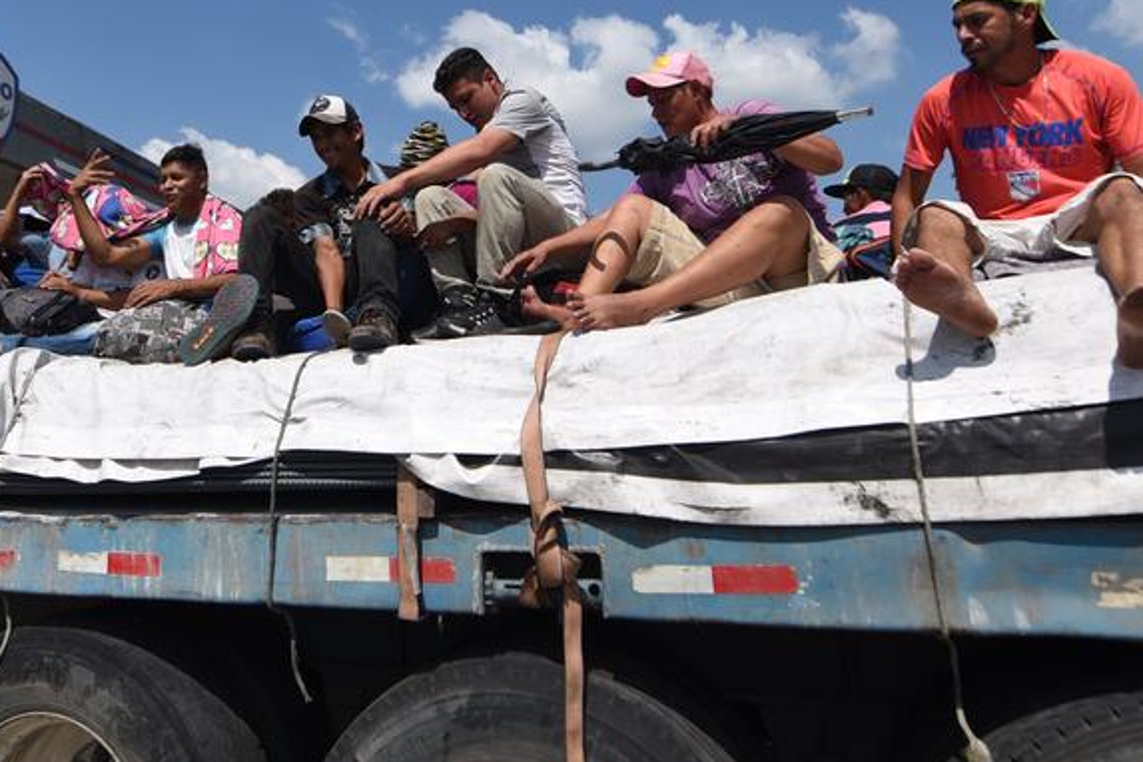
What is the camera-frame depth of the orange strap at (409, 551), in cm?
233.4
